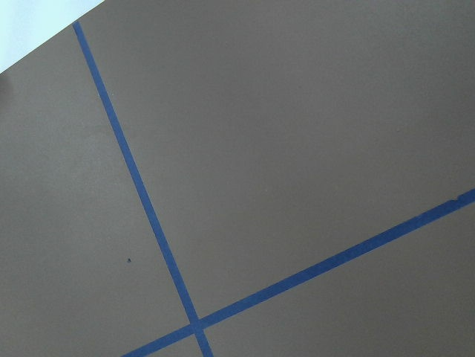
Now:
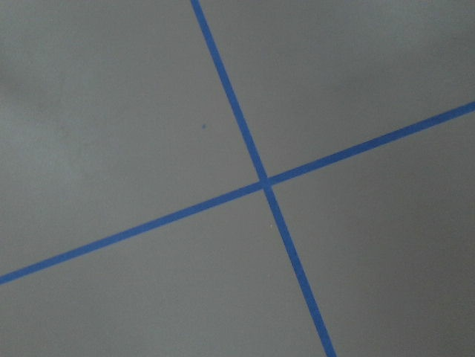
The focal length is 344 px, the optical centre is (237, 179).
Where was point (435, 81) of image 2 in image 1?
[377, 189]
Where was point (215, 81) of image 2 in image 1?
[136, 209]
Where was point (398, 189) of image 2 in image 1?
[347, 328]
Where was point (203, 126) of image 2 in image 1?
[127, 262]
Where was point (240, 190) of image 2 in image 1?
[170, 335]
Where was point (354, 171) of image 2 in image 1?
[294, 307]
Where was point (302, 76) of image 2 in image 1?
[226, 197]
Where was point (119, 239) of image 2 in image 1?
out of view
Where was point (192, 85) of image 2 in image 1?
[113, 216]
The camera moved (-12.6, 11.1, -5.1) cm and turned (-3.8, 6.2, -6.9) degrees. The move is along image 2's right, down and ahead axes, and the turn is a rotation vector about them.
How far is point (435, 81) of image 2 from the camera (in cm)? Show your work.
Match in image 1: (377, 189)
Lens distortion: small
With the camera's turn undone = (377, 189) rotated by (3.8, -6.2, 6.9) degrees = (334, 180)
Disparity in x = 334 - 435 = -101 px
Pixels from centre = 334 - 237 = 97 px
Depth = (focal length * move right - pixels from centre * move ahead) / disparity = (344 * (-12.6) - 97 * (-5.1)) / (-101) = (-4334.4 - (-494.7)) / (-101) = -3839.7 / (-101) = 38.0 cm
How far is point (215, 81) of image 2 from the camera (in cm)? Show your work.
Match in image 1: (136, 209)
Lens distortion: small
With the camera's turn undone = (136, 209) rotated by (3.8, -6.2, 6.9) degrees = (93, 172)
Disparity in x = 93 - 215 = -122 px
Pixels from centre = 93 - 237 = -144 px
Depth = (focal length * move right - pixels from centre * move ahead) / disparity = (344 * (-12.6) - (-144) * (-5.1)) / (-122) = (-4334.4 - 734.4) / (-122) = -5068.8 / (-122) = 41.5 cm
